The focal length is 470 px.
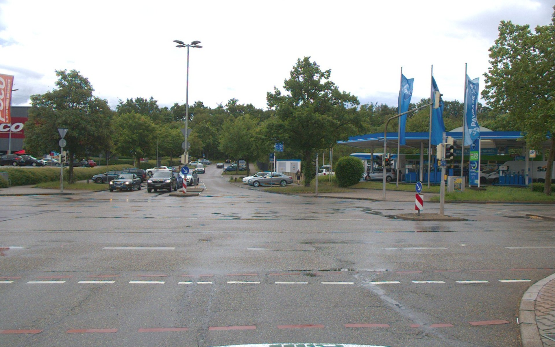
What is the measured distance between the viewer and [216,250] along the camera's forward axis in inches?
388

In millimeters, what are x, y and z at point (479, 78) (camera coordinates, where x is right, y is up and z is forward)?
(16764, 7471, 39656)

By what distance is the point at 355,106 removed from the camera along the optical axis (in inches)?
1570

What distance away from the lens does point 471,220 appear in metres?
17.7

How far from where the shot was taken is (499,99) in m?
33.4

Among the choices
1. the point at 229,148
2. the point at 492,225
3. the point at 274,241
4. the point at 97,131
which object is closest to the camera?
the point at 274,241

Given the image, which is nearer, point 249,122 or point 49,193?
point 49,193

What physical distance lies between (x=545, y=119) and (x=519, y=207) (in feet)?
27.4

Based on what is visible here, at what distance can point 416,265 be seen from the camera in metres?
8.52

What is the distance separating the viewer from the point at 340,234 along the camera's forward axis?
13.1m

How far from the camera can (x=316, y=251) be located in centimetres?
982

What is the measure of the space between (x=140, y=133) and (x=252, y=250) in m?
55.6

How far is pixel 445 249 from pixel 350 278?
13.3 feet

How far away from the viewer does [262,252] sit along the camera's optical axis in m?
9.58

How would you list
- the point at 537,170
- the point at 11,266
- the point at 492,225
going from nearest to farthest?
the point at 11,266 → the point at 492,225 → the point at 537,170

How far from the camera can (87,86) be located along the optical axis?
40.8 meters

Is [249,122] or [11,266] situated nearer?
[11,266]

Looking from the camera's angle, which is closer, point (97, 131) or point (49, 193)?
point (49, 193)

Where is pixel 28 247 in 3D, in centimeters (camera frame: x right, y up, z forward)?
(-526, -151, 968)

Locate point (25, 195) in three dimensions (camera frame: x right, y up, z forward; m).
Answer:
(-17.58, -1.58, 31.92)

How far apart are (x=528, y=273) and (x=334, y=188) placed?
33060 mm

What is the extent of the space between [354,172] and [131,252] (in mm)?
36835

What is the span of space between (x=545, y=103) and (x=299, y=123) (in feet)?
58.7
